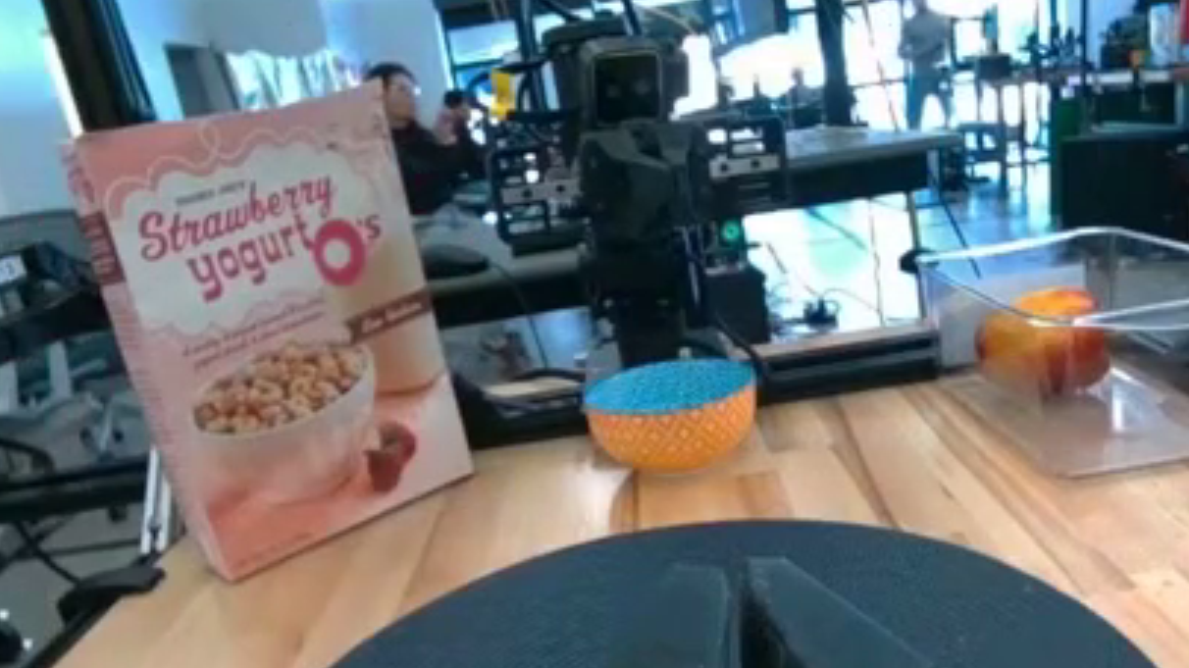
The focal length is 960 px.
If this photo were printed on thin paper and viewed from the back against a light, which side would the apple be on, left or right?
A) right B) left
B) left
After spinning the image half a turn, is the apple on the left-hand side?
A) no B) yes
B) yes
Would the pink cereal box near (254, 248) slide through a gap that the small bowl near (672, 410) only barely fits through?
A) yes B) no
B) no
